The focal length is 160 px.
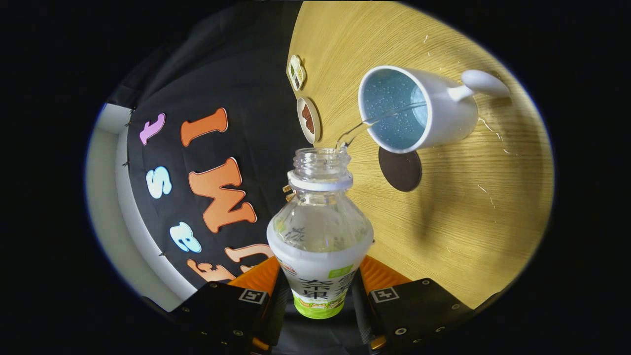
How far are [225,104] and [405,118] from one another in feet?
2.812

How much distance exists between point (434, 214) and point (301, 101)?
0.554 m

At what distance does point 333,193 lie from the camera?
82 mm

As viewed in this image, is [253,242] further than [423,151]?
Yes

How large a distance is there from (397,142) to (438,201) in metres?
0.134

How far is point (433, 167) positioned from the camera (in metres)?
0.181

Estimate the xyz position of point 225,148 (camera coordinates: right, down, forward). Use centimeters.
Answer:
(-45.1, -19.3, 66.3)

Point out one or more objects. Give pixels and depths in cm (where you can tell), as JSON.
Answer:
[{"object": "table", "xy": [468, 207]}, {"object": "thin clear stream", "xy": [379, 119]}, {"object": "plastic bottle", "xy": [319, 241], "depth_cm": 7.6}, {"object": "cup", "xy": [424, 111], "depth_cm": 14.5}]

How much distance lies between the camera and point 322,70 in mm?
308

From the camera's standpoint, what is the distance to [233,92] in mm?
640

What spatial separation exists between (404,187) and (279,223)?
0.236 meters

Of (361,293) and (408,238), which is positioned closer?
(361,293)

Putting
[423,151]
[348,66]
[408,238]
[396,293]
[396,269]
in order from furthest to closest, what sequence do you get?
[396,269]
[408,238]
[348,66]
[423,151]
[396,293]

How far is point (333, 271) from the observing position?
0.076 metres

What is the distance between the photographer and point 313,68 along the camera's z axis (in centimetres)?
33.6

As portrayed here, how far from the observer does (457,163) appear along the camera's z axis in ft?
0.460

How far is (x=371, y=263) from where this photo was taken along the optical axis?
0.360ft

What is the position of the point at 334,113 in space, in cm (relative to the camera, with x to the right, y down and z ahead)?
(3.7, -20.1, 36.8)
